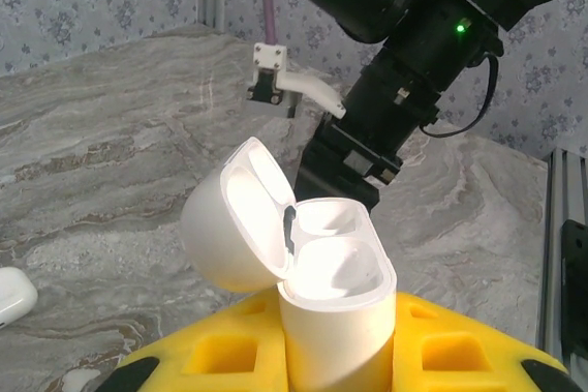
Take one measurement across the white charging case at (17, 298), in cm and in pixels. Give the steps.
Actual span ≈ 3.7 cm
Endpoints: (17, 269), (17, 319)
Span in the image = 319 - 269 = 50 px
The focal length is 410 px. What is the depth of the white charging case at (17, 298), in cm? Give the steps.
Depth = focal length * actual span / span in the image = 410 * 3.7 / 50 = 30.3 cm
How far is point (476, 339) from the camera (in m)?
0.068
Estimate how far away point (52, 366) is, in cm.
27.1
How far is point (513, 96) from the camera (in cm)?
68.5
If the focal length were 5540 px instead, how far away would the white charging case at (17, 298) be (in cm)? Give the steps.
Depth = focal length * actual span / span in the image = 5540 * 3.7 / 50 = 410.0 cm
